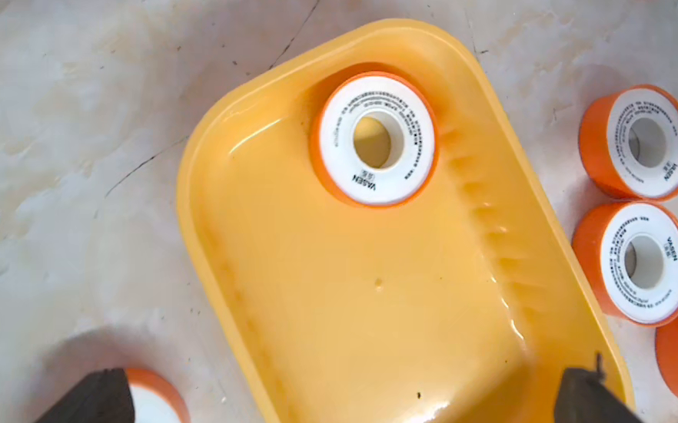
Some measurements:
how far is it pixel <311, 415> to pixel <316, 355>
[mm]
27 mm
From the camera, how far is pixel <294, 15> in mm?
288 mm
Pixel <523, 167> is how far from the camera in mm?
256 mm
